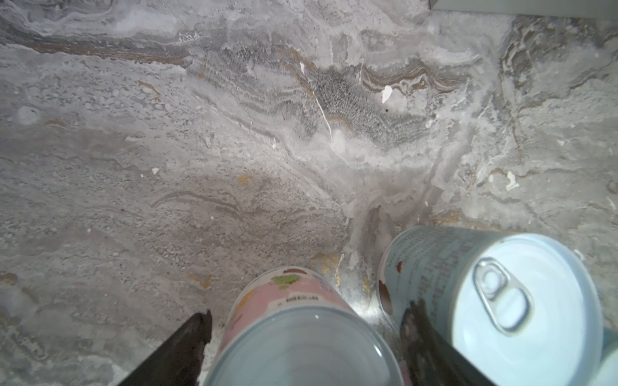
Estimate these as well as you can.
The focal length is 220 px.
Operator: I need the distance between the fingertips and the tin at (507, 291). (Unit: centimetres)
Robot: 8.9 cm.
